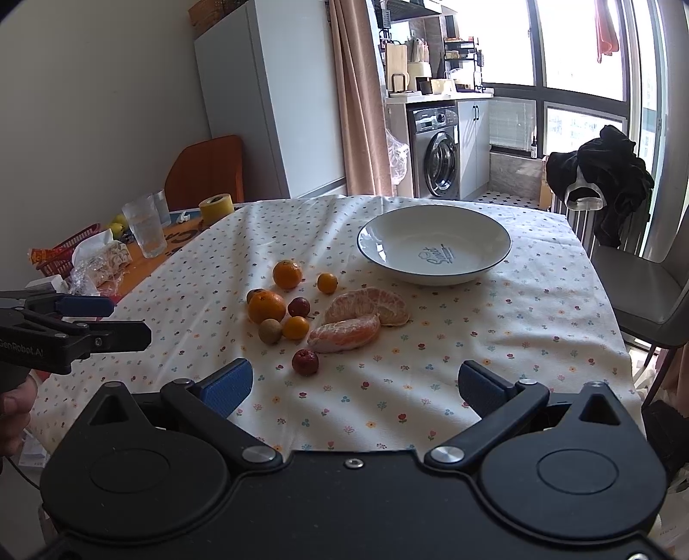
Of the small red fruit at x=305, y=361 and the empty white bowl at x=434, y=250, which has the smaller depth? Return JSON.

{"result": "small red fruit"}

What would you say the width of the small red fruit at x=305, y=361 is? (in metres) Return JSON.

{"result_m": 0.026}

